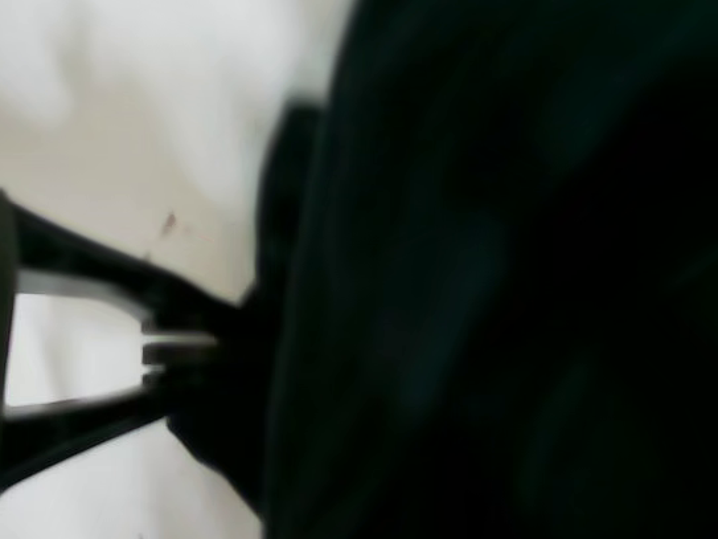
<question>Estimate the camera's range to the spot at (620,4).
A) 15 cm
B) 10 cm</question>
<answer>A)</answer>
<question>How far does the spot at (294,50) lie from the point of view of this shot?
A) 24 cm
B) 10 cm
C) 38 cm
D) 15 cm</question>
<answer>A)</answer>
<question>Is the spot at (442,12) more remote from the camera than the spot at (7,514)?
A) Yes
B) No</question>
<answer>B)</answer>
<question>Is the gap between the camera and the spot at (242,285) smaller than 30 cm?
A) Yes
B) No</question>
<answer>A)</answer>
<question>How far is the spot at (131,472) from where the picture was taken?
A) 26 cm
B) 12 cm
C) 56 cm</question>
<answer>A)</answer>
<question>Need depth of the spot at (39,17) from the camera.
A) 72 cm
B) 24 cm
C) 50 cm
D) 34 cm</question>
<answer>D)</answer>
